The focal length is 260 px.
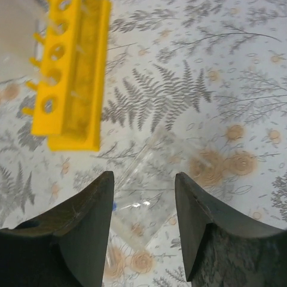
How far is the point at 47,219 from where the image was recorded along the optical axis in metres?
0.079

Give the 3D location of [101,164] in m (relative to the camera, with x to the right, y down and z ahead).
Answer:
(-0.058, 0.029, 0.358)

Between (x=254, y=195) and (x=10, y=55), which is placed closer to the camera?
(x=254, y=195)

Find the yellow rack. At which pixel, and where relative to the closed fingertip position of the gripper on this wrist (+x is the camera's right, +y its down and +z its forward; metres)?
[69, 77], offset (-0.083, -0.094, 0.143)

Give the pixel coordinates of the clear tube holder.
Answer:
(158,173)

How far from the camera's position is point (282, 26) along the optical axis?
0.328 meters

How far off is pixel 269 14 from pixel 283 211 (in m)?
0.250

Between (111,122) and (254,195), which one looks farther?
(111,122)

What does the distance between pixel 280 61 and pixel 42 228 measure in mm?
344

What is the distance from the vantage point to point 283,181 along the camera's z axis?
295 mm

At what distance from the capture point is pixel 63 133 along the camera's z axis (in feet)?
0.921

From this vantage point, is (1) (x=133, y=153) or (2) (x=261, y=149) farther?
(1) (x=133, y=153)

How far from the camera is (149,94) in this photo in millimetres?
359

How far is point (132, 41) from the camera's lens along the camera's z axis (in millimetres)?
382

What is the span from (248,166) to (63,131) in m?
0.218

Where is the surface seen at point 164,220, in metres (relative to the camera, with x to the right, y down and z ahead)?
(0.027, 0.097, 0.322)

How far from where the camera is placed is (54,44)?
303mm

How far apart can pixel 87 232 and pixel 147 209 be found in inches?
10.05

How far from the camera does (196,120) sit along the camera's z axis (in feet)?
1.098
